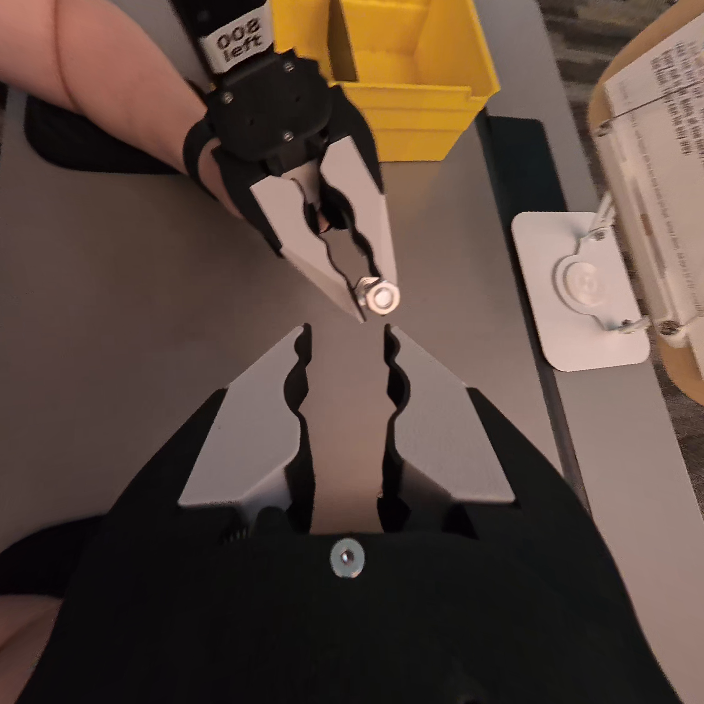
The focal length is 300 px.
(1) Can you see whether point <475, 223> or point <173, 74> is farther from the camera?
Solution: point <475, 223>
(2) Measured from the camera, is point <128, 258> farther than point <56, 608>?
Solution: yes
(3) Distance of point <137, 74> from the lens? Answer in centimeters.
Solution: 26.4 centimeters
